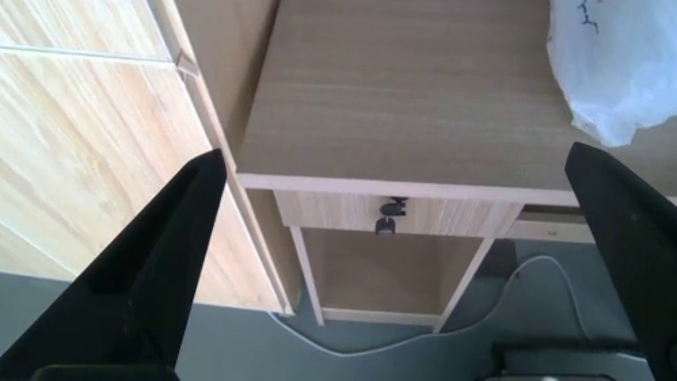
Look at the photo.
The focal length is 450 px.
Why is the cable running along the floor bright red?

It isn't red; it's whitish.

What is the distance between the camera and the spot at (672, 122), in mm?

495 mm

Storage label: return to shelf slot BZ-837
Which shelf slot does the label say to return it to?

Slot BZ-837

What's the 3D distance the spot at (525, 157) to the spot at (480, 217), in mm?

97 mm

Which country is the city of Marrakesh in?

Morocco

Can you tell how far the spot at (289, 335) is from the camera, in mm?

1074 mm

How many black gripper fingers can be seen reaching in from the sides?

There are two black gripper fingers.

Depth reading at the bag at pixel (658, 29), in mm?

368 mm

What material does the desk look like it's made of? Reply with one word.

Wood

